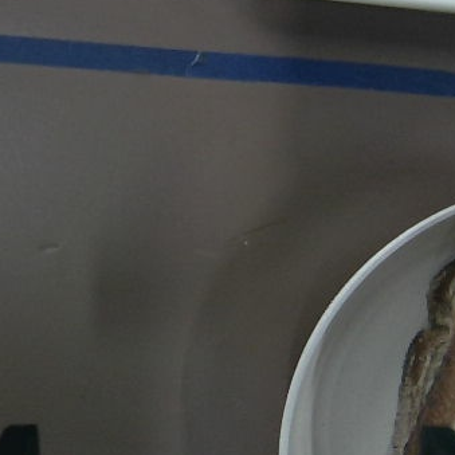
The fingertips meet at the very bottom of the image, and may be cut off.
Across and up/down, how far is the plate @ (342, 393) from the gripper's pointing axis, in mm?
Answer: The gripper should go 55mm to the right and 22mm down.
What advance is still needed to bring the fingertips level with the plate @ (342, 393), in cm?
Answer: The plate @ (342, 393) is 8.7cm ahead.
